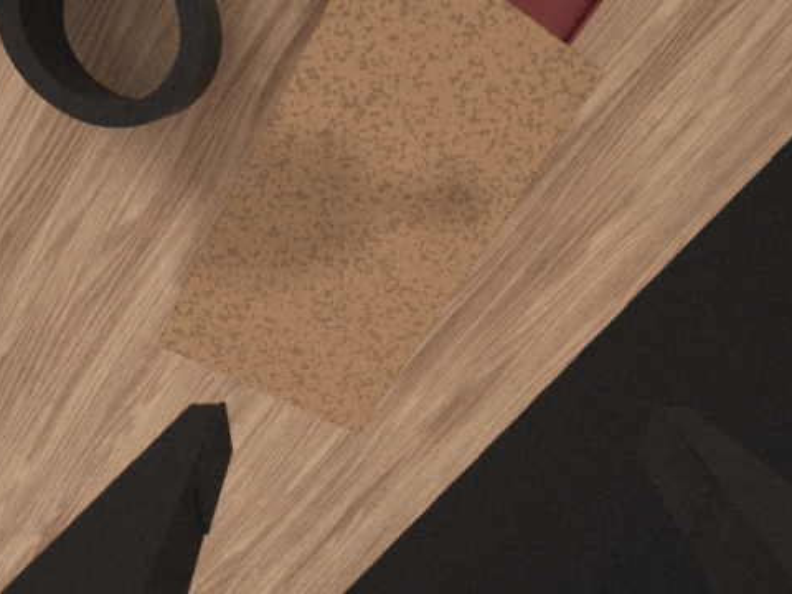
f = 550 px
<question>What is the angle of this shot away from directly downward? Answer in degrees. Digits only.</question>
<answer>24</answer>
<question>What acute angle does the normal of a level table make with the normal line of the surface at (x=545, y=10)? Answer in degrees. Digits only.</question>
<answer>0</answer>
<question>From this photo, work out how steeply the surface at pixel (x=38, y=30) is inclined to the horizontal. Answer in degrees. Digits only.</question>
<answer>90</answer>
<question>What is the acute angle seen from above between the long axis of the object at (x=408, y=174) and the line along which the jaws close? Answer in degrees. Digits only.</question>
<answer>60</answer>
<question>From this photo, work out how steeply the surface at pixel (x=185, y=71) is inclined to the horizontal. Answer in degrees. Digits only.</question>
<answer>1</answer>
